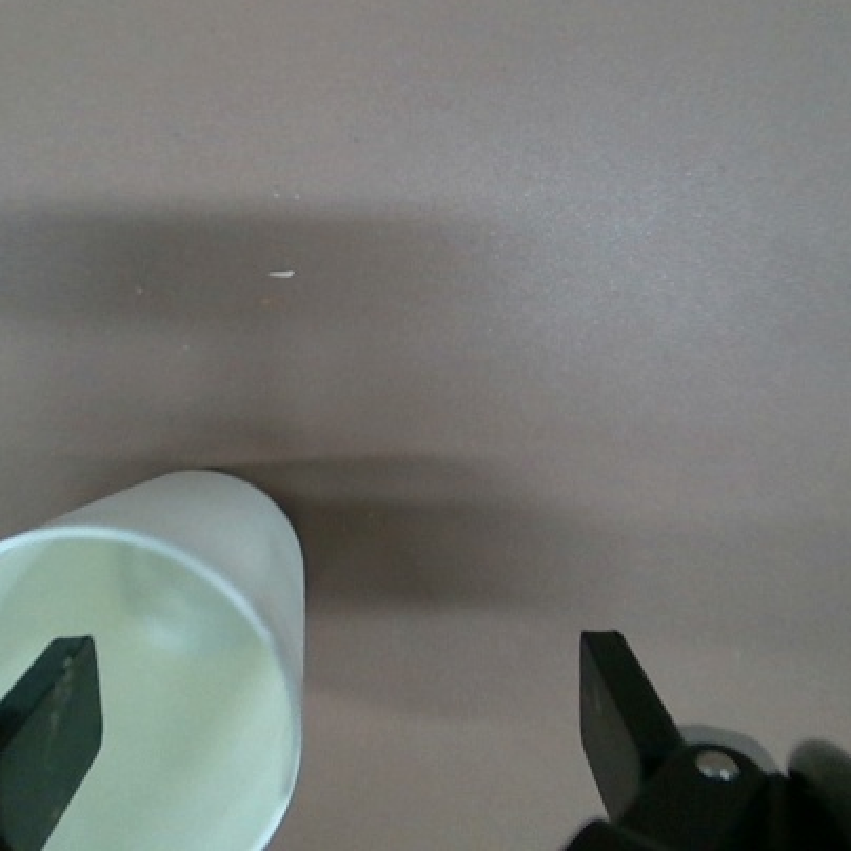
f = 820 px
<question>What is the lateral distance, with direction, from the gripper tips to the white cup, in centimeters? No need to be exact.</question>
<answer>Left by 3 centimeters.</answer>
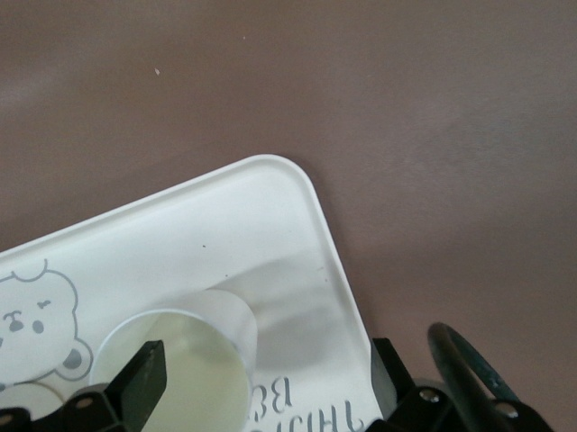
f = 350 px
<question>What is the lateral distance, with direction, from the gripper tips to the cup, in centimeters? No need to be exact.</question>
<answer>Left by 5 centimeters.</answer>
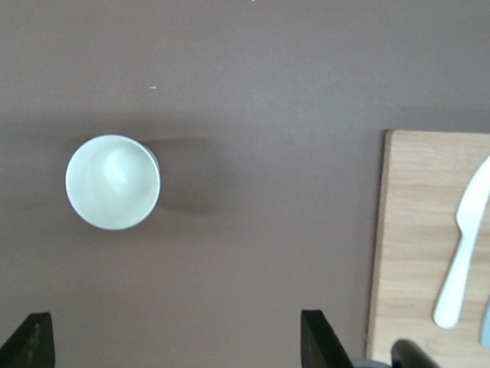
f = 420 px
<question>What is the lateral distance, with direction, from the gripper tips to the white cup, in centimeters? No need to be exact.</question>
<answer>Left by 7 centimeters.</answer>
